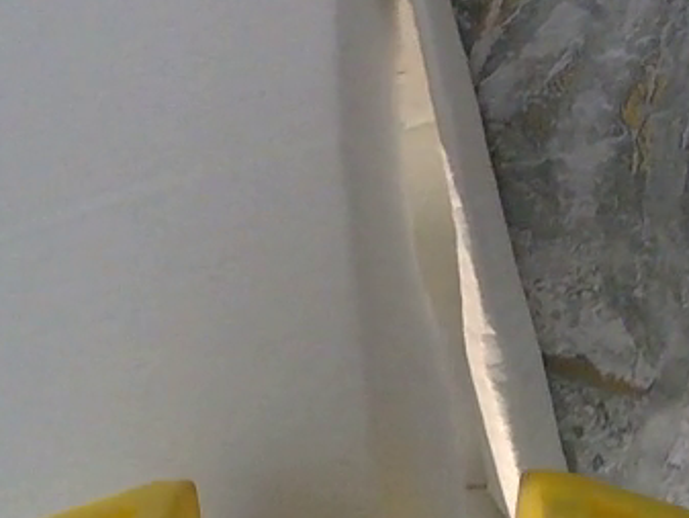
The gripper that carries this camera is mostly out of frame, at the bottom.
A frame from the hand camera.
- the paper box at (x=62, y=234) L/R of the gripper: left
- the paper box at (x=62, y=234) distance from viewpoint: 15 cm
